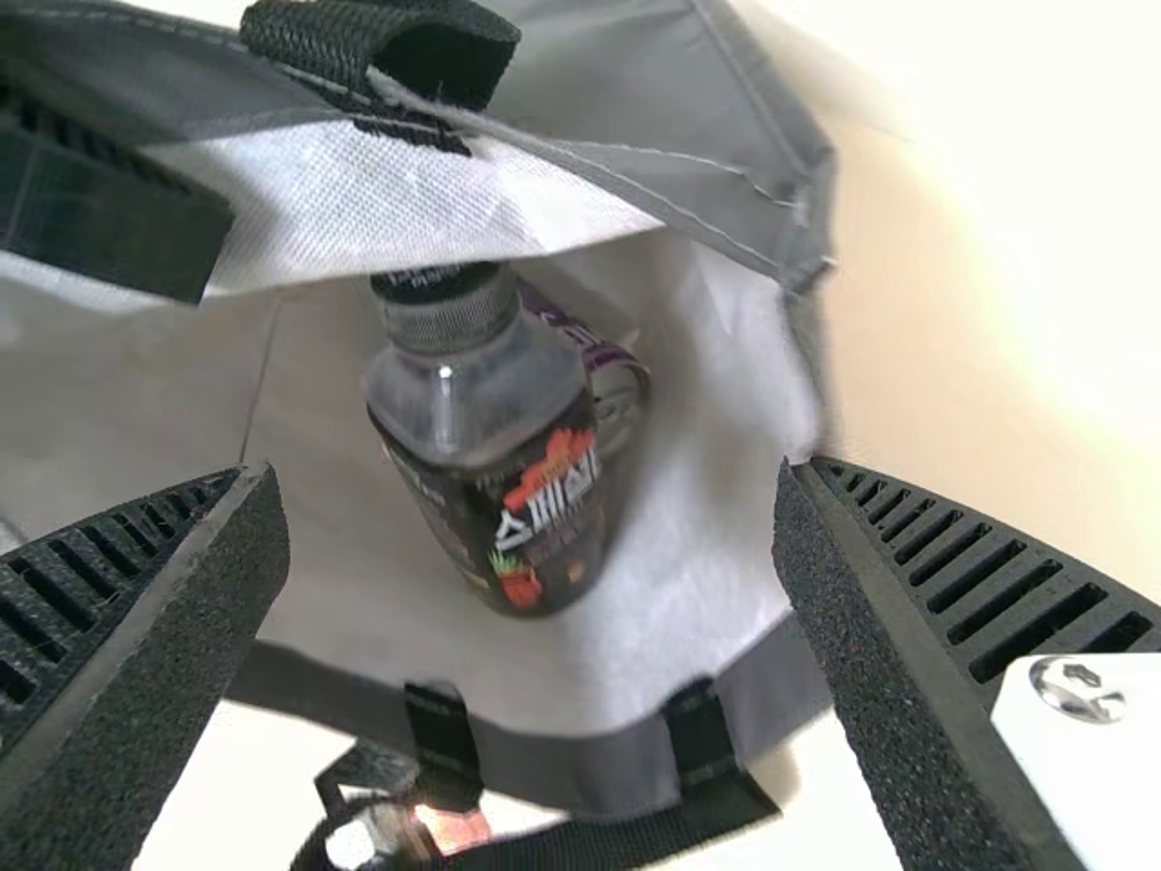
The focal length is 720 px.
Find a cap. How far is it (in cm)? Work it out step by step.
Position in the image: (441, 309)
Edges: (387, 316), (517, 300)
Size in the image = √((517 − 387)² + (316 − 300)²) = 131 px
Real size ≈ 3.8 cm
Depth = focal length × real size / size in the image = 720 × 3.8 / 131 = 20.9 cm
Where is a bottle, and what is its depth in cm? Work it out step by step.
Position in the image: (478, 391)
Edges: (389, 453), (593, 428)
Size in the image = √((593 − 389)² + (453 − 428)²) = 206 px
Real size ≈ 6.8 cm
Depth = focal length × real size / size in the image = 720 × 6.8 / 206 = 23.8 cm
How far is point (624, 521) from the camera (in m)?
0.316
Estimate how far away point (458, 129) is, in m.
0.144
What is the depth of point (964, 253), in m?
0.336
